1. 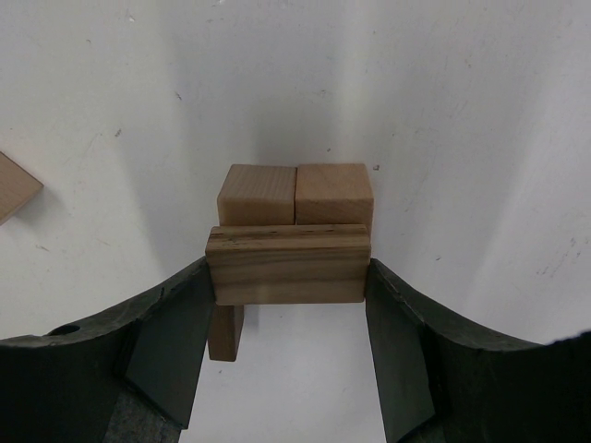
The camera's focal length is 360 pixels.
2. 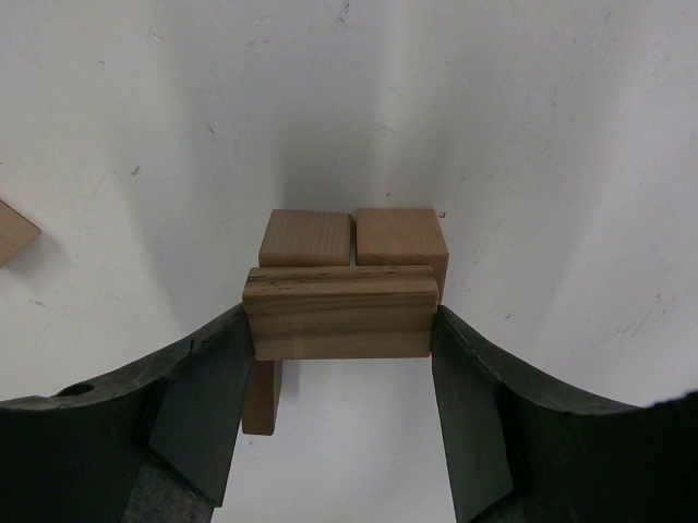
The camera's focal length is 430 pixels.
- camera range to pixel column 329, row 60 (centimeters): 13
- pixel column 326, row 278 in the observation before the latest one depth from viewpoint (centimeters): 14
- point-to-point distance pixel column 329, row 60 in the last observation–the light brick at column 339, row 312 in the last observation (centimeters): 8
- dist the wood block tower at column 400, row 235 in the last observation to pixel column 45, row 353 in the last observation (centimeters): 19
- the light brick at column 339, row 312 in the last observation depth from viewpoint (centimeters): 13
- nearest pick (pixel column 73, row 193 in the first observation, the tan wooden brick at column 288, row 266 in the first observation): tan wooden brick at column 288, row 266 in the first observation
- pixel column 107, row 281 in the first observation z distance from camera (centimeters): 21
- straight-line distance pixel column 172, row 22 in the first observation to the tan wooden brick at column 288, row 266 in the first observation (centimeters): 10
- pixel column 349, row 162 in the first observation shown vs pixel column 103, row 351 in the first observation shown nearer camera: pixel column 103, row 351 in the first observation shown
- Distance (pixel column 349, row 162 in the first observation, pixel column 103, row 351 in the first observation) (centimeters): 12
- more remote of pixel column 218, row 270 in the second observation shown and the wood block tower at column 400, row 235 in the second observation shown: pixel column 218, row 270 in the second observation shown
